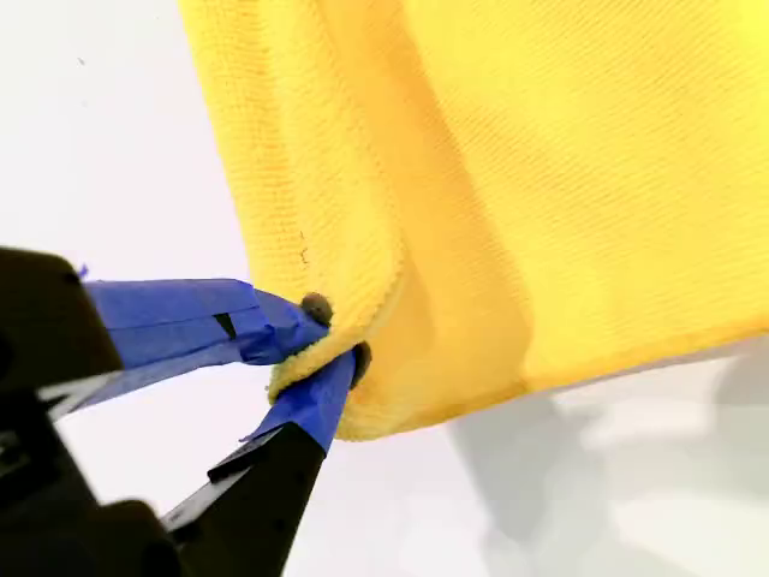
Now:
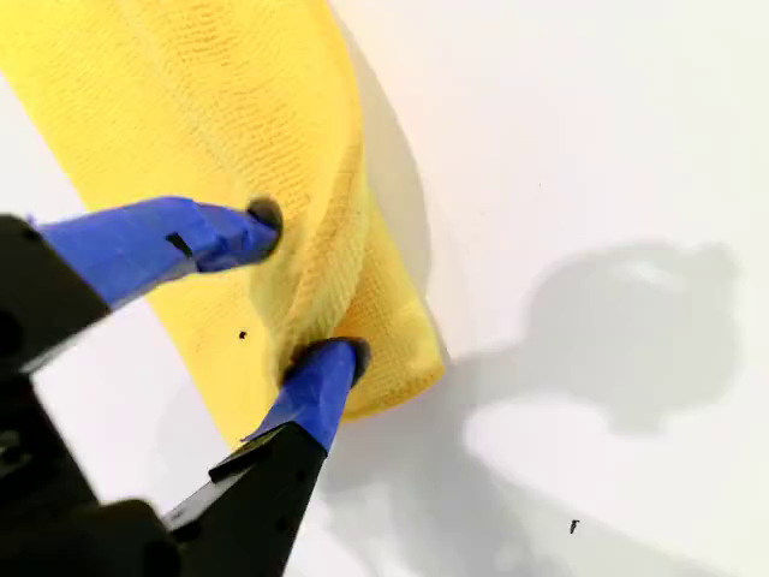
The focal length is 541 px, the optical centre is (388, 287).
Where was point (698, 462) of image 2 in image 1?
out of view
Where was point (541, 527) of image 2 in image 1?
out of view
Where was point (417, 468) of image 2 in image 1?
[720, 482]
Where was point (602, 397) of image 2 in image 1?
out of view
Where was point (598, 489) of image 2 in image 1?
out of view
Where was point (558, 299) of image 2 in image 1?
out of view
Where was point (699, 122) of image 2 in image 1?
out of view
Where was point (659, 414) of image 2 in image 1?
out of view
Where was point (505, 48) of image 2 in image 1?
out of view
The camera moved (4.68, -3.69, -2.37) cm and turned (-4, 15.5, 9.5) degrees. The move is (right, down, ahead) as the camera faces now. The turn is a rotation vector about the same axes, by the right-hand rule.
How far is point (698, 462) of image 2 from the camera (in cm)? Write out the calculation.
Match in image 1: out of view, so can't triangulate
Estimated depth ≈ 17.7 cm
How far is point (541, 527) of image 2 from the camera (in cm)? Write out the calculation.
Match in image 1: out of view, so can't triangulate
Estimated depth ≈ 20.0 cm
